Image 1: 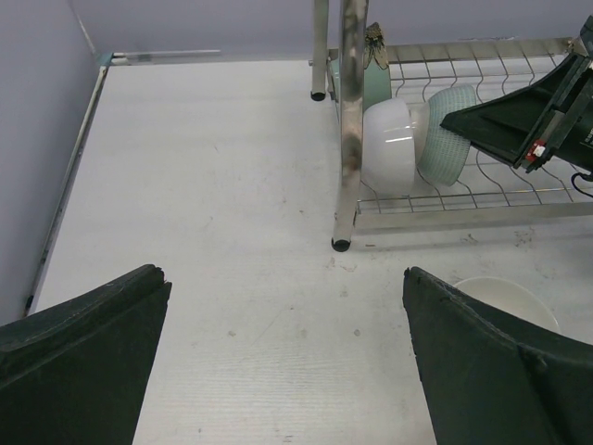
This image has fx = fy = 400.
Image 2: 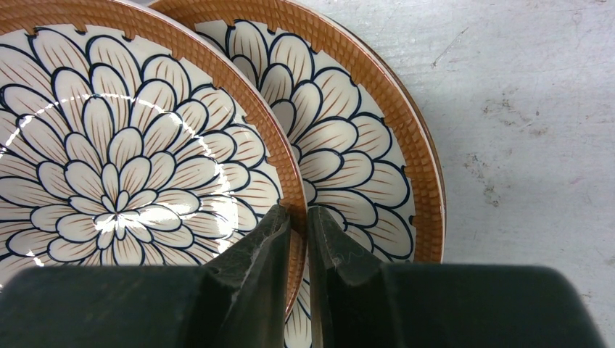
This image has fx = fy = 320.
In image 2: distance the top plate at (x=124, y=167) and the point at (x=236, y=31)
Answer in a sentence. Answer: As the crow flies, the top plate at (x=124, y=167) to the point at (x=236, y=31) is 92 millimetres.
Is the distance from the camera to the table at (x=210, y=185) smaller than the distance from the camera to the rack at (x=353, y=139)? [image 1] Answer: No
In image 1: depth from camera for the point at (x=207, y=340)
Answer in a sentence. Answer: Measured from the camera, the point at (x=207, y=340) is 432 millimetres away.
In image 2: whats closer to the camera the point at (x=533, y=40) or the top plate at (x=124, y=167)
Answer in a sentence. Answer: In the depth comparison of the point at (x=533, y=40) and the top plate at (x=124, y=167), the closer one is the point at (x=533, y=40).
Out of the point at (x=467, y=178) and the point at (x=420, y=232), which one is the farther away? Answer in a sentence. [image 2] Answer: Of the point at (x=467, y=178) and the point at (x=420, y=232), the one sitting further away is the point at (x=467, y=178).
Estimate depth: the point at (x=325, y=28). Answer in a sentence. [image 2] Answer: The z-distance from the camera to the point at (x=325, y=28) is 121 millimetres.
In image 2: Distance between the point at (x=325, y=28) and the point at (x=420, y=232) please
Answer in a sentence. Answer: The actual distance between the point at (x=325, y=28) and the point at (x=420, y=232) is close to 89 millimetres.
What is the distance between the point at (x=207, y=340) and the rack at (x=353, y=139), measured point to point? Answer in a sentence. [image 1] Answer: The estimated distance from the rack at (x=353, y=139) to the point at (x=207, y=340) is 261 millimetres.
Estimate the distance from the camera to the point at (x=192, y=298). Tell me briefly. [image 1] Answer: The point at (x=192, y=298) sits 457 millimetres from the camera.
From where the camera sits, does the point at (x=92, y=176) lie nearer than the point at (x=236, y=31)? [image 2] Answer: No
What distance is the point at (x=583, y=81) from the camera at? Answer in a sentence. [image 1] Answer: The distance between the lens and the point at (x=583, y=81) is 332 millimetres.
